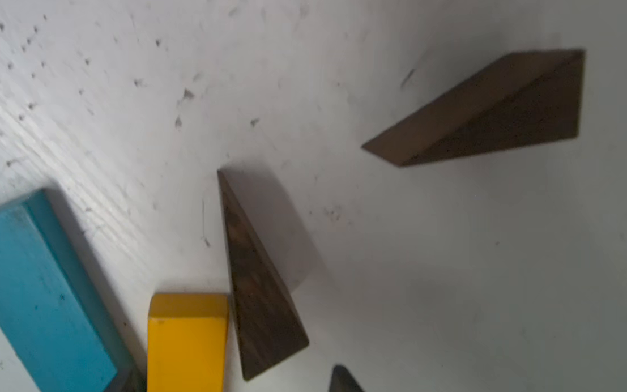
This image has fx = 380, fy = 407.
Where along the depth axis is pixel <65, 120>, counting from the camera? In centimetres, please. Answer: 11.6
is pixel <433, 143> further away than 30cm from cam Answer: No
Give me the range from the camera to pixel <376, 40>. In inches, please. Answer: 5.5
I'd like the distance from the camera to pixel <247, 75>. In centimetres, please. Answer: 13.0
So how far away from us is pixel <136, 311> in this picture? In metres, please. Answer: 0.144
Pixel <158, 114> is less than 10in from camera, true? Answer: Yes
